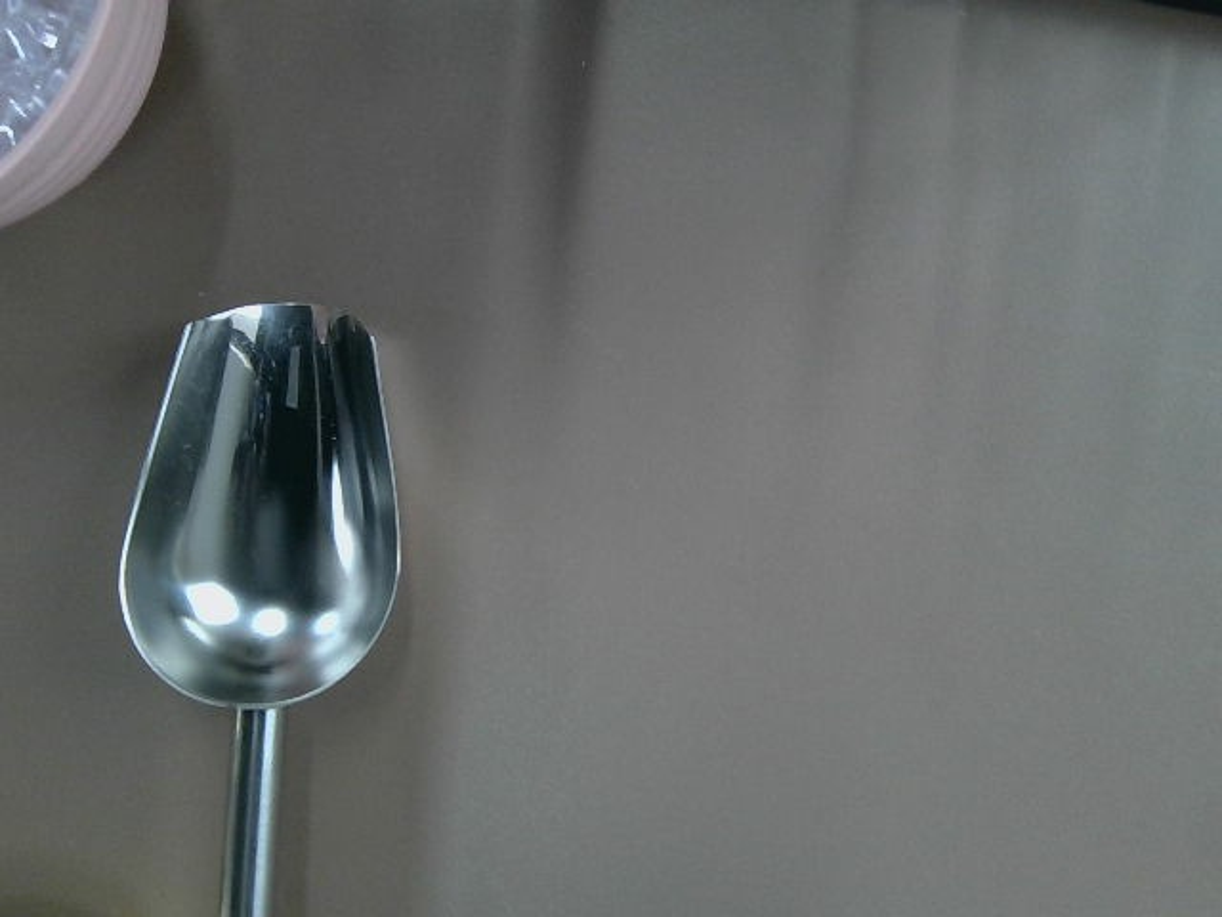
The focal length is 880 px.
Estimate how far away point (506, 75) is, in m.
0.332
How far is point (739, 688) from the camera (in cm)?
35.2
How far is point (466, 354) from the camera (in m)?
0.339
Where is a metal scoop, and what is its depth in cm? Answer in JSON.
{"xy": [260, 549], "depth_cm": 31.1}
